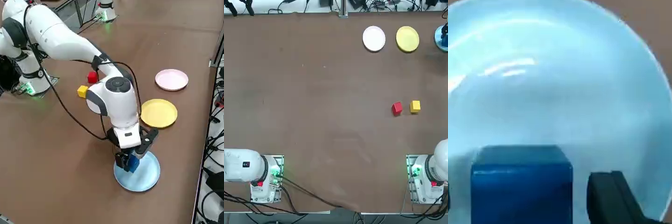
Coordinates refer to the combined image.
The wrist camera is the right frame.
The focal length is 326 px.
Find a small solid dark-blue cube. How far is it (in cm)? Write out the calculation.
Pixel: (523, 205)
Edge pixels: (471, 205), (571, 205)
Size in pixels = 571 − 471 = 100 px
Actual size ≈ 4.8 cm
Depth = focal length × actual size ÷ size in pixels = 326 × 4.8 ÷ 100 = 15.6 cm
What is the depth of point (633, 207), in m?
0.11
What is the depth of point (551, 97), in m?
0.20
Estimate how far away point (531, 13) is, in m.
0.20
